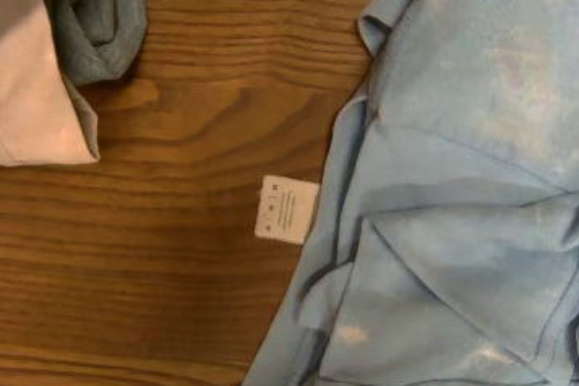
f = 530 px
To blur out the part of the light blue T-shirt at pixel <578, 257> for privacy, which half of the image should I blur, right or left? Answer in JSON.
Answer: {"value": "right"}
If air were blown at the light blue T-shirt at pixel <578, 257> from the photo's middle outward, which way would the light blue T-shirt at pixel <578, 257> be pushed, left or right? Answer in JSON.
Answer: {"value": "right"}
